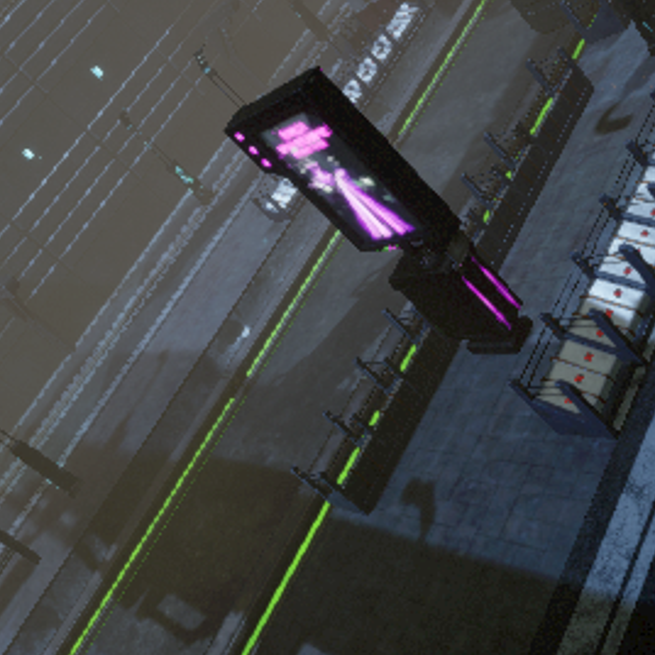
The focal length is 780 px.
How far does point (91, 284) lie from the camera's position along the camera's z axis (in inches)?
1460

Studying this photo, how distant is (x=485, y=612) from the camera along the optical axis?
434 inches

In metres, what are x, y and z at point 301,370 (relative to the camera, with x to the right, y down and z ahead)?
(-0.83, 1.13, 21.41)

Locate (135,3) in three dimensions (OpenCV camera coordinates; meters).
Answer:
(-10.04, -16.74, 38.99)

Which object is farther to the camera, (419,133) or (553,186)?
(419,133)

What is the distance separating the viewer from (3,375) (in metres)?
34.5

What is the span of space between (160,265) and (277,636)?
77.7 ft

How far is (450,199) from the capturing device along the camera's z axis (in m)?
21.8

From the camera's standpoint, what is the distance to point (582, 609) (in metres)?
10.1

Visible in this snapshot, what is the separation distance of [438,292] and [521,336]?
1725 millimetres

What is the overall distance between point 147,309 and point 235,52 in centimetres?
1717

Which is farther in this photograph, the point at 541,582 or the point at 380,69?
the point at 380,69

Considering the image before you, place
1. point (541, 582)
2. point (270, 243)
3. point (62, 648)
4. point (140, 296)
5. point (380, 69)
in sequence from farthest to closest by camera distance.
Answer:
1. point (140, 296)
2. point (380, 69)
3. point (270, 243)
4. point (62, 648)
5. point (541, 582)

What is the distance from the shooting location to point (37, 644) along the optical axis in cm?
2063

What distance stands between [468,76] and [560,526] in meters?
19.0

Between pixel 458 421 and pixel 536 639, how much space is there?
4.32m

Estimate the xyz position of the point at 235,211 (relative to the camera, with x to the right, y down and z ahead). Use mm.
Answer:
(-3900, -4781, 31563)

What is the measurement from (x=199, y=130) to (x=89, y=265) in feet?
31.6

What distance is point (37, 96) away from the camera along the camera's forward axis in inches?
1403

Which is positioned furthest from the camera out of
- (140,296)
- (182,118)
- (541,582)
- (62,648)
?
(182,118)

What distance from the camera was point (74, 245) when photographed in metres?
36.4

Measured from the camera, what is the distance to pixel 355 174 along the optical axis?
12.2m

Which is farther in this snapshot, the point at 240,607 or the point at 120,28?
the point at 120,28
